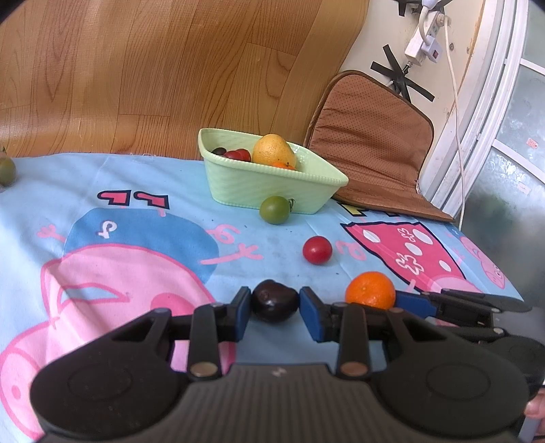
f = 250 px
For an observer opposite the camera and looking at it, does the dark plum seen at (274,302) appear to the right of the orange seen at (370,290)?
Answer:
Yes.
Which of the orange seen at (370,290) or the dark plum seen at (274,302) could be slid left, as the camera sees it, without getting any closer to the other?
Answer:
The dark plum.
